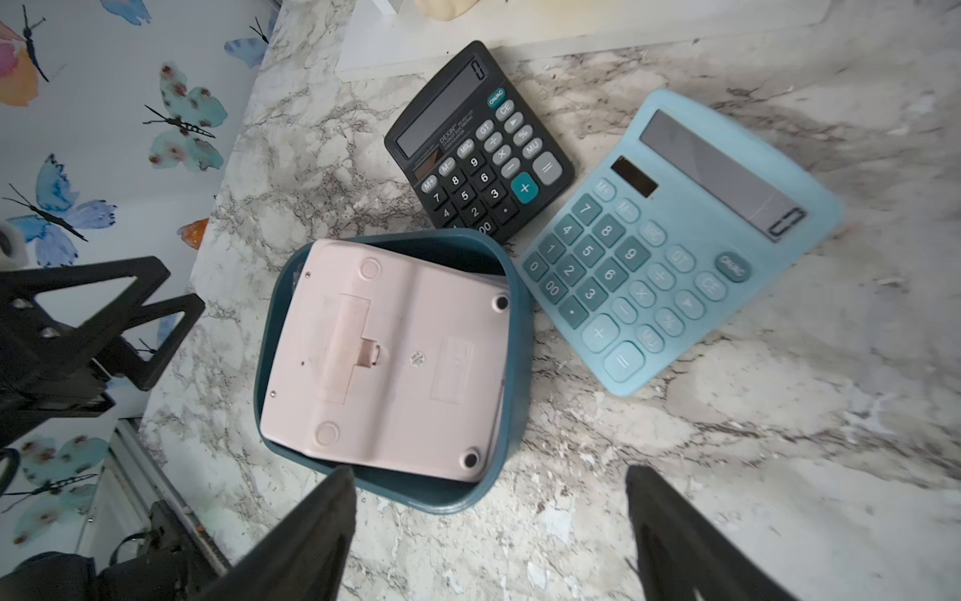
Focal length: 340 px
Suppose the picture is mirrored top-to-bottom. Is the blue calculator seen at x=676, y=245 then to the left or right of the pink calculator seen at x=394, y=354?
Right

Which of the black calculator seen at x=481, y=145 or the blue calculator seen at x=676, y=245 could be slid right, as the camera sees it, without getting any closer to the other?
The blue calculator

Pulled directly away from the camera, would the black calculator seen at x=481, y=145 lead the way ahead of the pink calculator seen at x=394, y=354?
Yes

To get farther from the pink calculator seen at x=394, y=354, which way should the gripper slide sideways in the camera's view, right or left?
Right

